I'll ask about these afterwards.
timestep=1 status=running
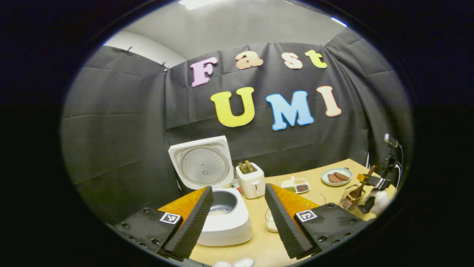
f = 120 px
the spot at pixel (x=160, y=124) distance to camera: 99 cm
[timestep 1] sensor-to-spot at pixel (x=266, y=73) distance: 88 cm
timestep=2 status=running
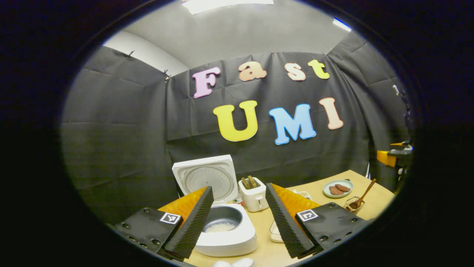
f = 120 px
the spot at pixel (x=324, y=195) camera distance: 49 cm
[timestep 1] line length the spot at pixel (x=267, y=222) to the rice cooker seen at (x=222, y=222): 23 cm
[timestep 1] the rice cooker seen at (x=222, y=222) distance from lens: 29 cm
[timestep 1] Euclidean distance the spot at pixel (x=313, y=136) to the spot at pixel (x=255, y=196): 72 cm
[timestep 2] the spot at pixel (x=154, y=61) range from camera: 137 cm
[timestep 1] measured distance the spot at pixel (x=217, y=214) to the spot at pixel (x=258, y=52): 144 cm
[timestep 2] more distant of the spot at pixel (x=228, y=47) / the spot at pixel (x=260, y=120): the spot at pixel (x=228, y=47)
